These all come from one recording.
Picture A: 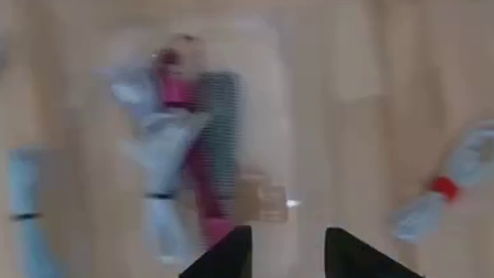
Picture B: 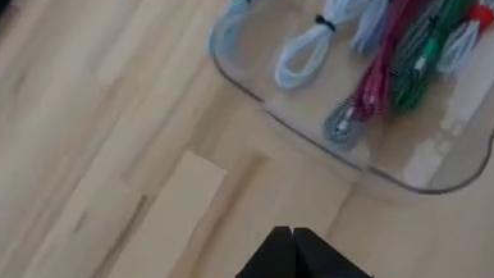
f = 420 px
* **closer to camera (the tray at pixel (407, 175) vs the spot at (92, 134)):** the tray at pixel (407, 175)
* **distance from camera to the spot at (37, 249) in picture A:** 304 mm
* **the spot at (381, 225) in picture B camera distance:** 308 mm
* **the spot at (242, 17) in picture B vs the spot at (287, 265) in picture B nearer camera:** the spot at (287, 265) in picture B
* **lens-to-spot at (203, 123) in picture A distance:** 317 mm
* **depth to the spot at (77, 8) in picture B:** 424 mm
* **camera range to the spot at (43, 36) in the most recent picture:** 421 mm
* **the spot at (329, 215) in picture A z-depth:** 333 mm
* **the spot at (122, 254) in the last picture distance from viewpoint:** 339 mm
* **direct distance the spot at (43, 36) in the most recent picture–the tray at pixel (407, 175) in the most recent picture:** 363 mm
